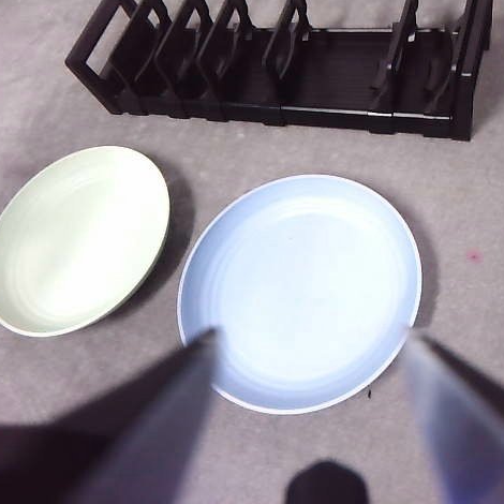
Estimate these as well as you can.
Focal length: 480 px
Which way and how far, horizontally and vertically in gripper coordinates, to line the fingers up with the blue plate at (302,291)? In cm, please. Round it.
Left 1 cm, down 11 cm.
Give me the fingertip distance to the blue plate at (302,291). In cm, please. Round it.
27 cm.
